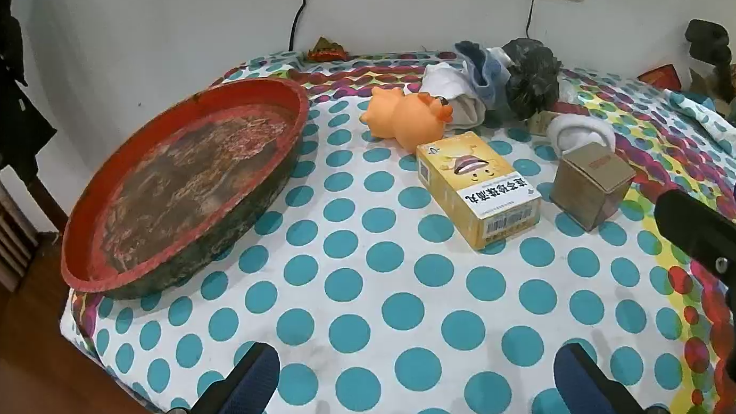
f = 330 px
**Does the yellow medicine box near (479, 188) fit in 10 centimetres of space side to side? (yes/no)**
yes

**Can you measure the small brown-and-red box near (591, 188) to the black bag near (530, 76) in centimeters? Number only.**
12.2

